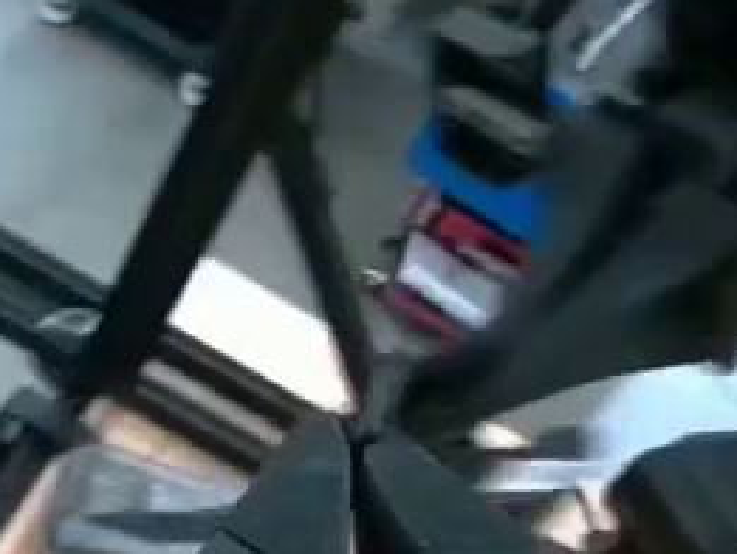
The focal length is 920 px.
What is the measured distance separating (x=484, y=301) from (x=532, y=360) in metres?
1.960

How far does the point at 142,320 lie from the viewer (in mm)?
526

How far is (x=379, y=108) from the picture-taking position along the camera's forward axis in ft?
9.714

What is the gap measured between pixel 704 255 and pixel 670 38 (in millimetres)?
58

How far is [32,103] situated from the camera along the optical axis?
2.033 metres

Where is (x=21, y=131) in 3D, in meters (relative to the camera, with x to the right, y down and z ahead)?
(-0.768, -0.320, 1.944)

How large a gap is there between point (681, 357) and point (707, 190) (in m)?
0.050

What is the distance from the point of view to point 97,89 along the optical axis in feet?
7.279

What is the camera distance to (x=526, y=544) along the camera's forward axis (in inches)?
2.96

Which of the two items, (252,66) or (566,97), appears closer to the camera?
(566,97)

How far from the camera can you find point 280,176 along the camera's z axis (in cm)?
46.5

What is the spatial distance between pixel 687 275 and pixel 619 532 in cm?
39.9

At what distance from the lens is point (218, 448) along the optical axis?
1.849 ft

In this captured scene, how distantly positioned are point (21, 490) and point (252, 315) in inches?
9.92

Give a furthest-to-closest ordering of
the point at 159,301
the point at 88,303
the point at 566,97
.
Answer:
the point at 88,303 > the point at 159,301 > the point at 566,97

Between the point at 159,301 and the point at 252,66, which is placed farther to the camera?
the point at 159,301

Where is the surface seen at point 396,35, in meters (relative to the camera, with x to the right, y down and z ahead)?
(0.065, -0.648, 2.502)

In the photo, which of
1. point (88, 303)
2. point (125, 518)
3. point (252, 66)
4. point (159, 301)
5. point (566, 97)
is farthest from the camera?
point (88, 303)

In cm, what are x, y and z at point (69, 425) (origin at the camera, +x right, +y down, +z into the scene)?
(-17.6, 8.7, 51.6)

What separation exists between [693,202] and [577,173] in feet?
0.099

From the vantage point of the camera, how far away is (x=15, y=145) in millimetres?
1892

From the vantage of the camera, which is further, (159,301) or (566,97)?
(159,301)

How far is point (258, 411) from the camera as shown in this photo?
0.607 m
